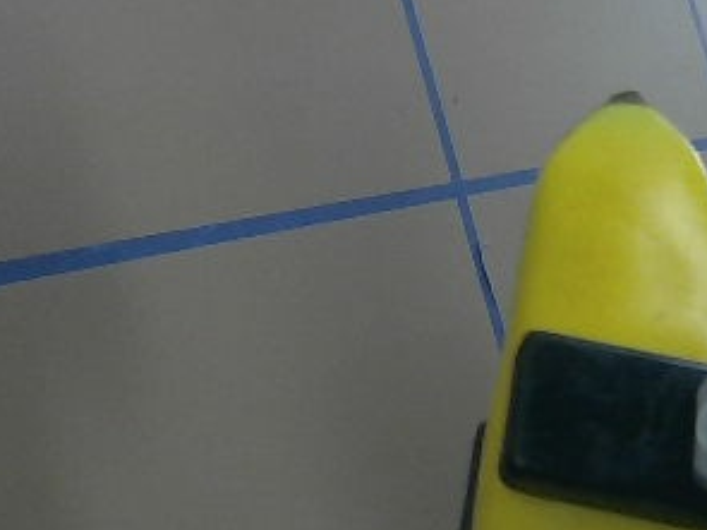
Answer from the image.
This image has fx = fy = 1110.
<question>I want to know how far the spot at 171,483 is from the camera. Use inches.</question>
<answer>19.9in.</answer>
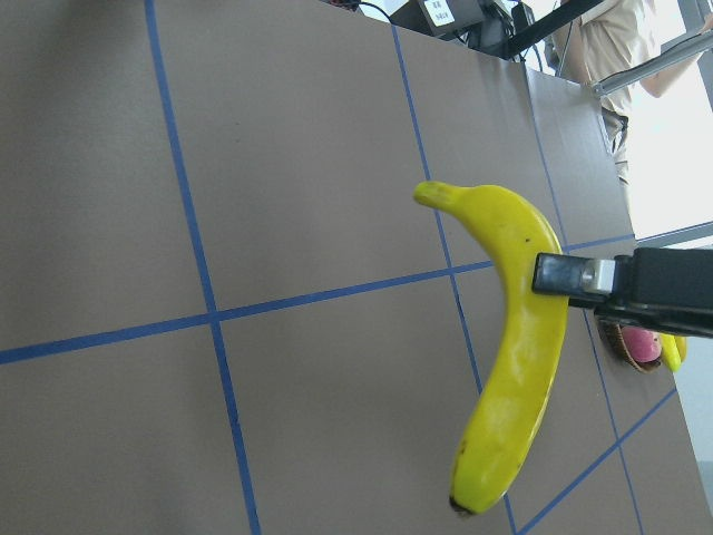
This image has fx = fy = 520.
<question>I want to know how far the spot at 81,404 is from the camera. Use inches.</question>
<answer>16.3in.</answer>
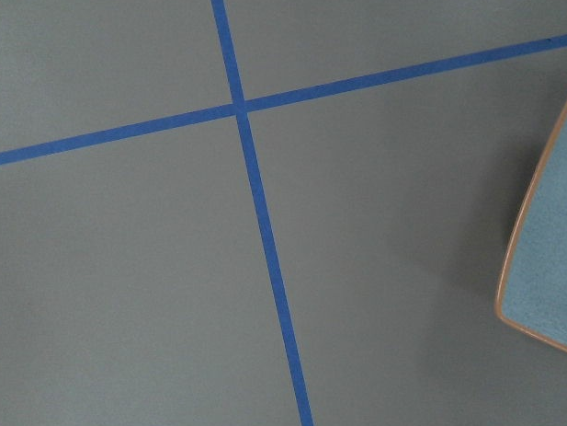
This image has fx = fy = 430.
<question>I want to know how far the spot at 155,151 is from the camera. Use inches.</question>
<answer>13.9in.</answer>
